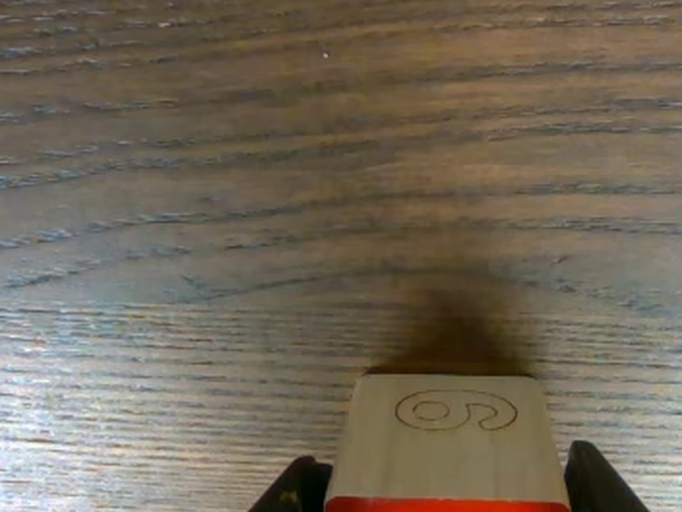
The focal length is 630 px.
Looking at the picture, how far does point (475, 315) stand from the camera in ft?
0.320

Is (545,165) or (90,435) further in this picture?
(90,435)

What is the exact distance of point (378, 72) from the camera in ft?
0.294

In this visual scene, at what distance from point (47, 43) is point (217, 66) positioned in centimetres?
2.5

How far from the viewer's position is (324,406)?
0.353ft

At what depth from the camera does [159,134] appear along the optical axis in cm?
9.8

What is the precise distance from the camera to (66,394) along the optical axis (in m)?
0.116

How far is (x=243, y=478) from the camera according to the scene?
0.378 ft

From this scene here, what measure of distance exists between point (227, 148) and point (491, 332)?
4.9 cm

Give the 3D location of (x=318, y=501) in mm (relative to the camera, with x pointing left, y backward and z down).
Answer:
(3, -82, 32)

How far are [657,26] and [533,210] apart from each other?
1.19 inches

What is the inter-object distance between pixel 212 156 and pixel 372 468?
2.02 inches

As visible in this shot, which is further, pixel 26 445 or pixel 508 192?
pixel 26 445

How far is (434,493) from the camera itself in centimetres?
7.2

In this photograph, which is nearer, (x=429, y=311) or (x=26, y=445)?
(x=429, y=311)

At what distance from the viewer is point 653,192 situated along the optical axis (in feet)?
0.286

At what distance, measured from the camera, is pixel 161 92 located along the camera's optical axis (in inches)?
3.79

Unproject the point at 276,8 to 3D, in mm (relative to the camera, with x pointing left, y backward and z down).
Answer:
(9, -90, -34)

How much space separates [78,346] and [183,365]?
18mm

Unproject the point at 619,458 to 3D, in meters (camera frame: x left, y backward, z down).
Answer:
(-0.047, -0.101, 0.034)
